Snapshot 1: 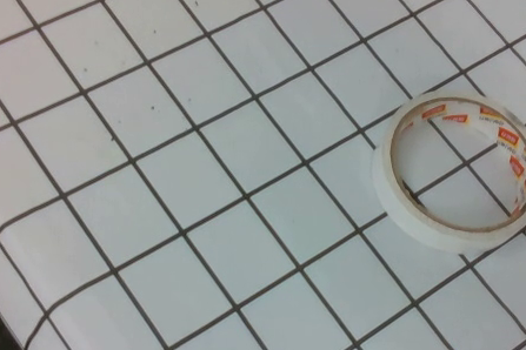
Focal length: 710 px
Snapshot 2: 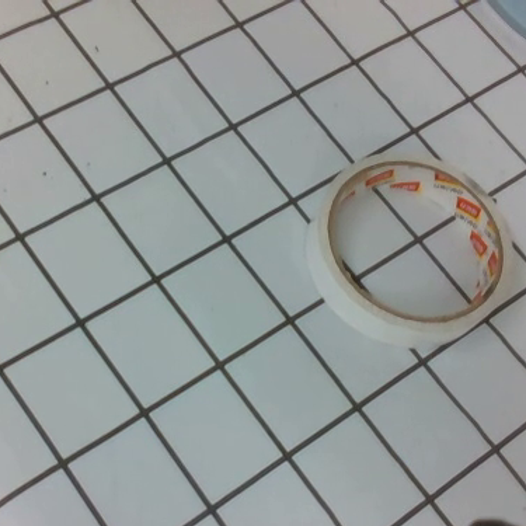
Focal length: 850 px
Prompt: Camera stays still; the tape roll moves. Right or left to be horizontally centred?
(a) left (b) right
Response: a

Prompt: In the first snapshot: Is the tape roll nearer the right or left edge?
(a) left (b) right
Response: b

